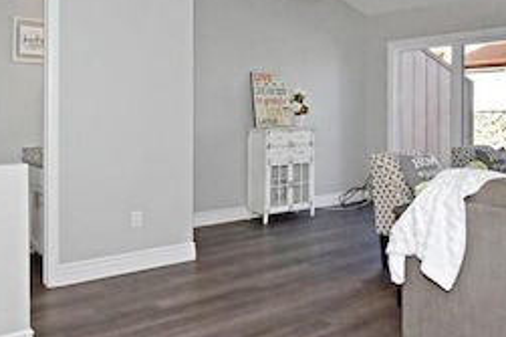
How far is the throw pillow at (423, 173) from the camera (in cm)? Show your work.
Opposite edges: (399, 167), (442, 168)
Physical span: about 33.3 cm
Span in the image = sqrt((442 - 399)^2 + (168 - 167)^2) = 43 px
Focal length: about 540 px
Distance = focal length * physical span / span in the image = 540 * 33.3 / 43 = 418.2 cm
